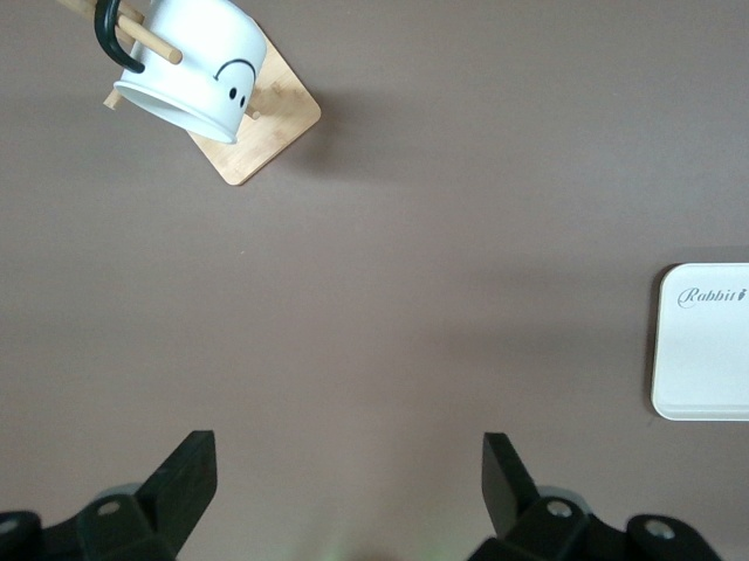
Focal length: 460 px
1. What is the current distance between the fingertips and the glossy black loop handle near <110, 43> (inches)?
The gap is 12.1 in.
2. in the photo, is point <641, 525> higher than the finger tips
No.
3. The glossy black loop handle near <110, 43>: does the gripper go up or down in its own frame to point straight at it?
It's up in the gripper's frame.
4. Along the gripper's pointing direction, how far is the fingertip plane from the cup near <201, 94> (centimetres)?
Around 17.7 cm forward.
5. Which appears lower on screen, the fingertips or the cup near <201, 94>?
In the photo, the fingertips appear lower than the cup near <201, 94>.
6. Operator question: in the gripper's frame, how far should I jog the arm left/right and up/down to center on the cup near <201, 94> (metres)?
The gripper should go 0.117 m to the left and 0.186 m up.
